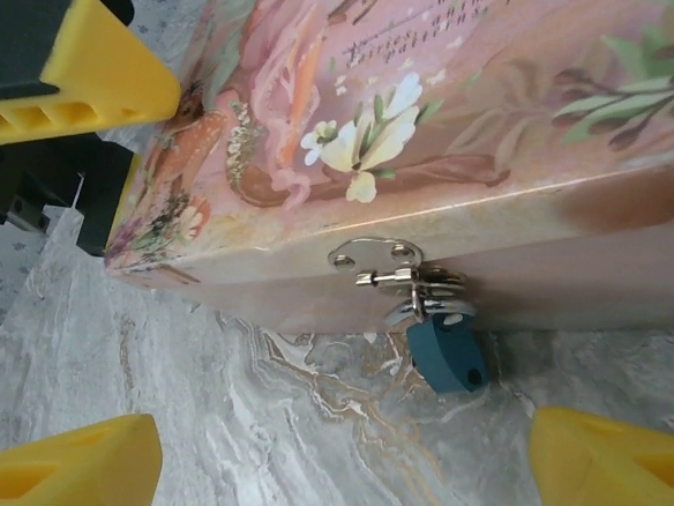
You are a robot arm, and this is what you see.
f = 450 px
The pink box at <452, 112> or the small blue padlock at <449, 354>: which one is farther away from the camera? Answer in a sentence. I'd go with the small blue padlock.
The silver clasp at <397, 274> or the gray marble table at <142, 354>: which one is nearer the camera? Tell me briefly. Closer: the silver clasp
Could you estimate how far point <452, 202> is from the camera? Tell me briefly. Close to 76 mm.
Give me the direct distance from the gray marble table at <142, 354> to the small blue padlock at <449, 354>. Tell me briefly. Around 244 mm, point to point.
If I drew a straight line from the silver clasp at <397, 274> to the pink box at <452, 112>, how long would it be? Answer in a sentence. It's about 36 mm.
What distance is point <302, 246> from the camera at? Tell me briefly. Somewhere near 100 mm.
